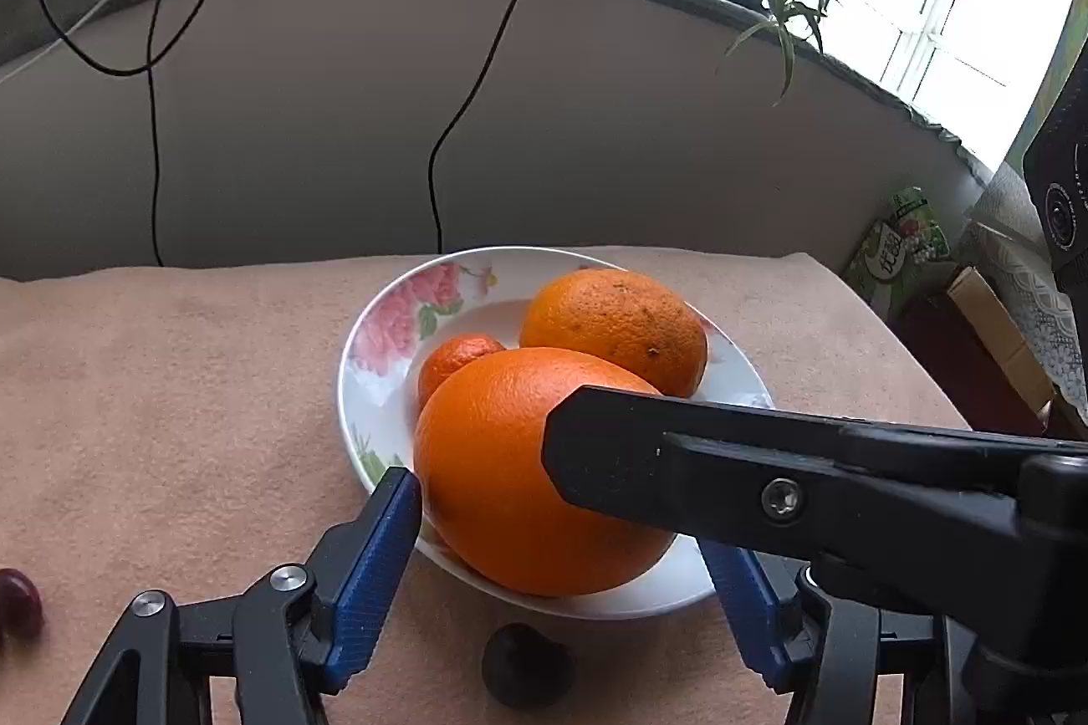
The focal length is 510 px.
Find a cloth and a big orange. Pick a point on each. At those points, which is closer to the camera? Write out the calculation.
Cloth: pixel (150, 403), depth ~ 16.1 cm
Big orange: pixel (493, 504), depth ~ 10.3 cm
Compare the depths: 10.3 < 16.1
Answer: big orange
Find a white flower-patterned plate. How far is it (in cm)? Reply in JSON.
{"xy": [471, 289], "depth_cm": 23.4}
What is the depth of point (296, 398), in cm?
18.9
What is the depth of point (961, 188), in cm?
75.2
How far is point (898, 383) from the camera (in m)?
0.322
